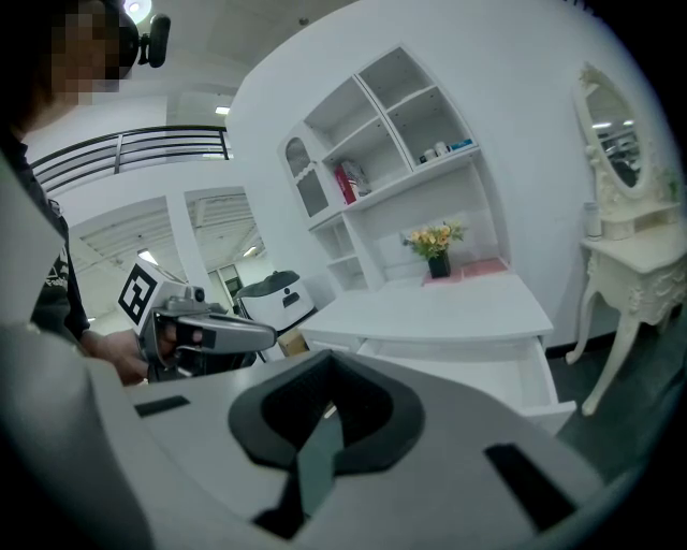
Compute the depth of point (x=383, y=308) in camera coordinates. In centimetres, please. Digits only. Answer: 71.1
the camera and point (x=225, y=260) less than 800 cm apart? Answer: yes
what's the real distance point (x=364, y=252) to point (x=225, y=260)
In centimetres, please. Digits only. Answer: 417.7
What's the range from the camera to point (x=203, y=277) (centimetres)? Digits only. Answer: 142.5
Any idea how far point (x=271, y=322) is from point (x=203, y=277) (centimetres)? Digits only. Answer: 99.2
In this picture, how far from the camera is point (x=443, y=169) (centimetres)? Digits only. Answer: 59.5
Compute the depth of point (x=230, y=142) in camera coordinates. In centimetres, please. Digits only. Answer: 173.1
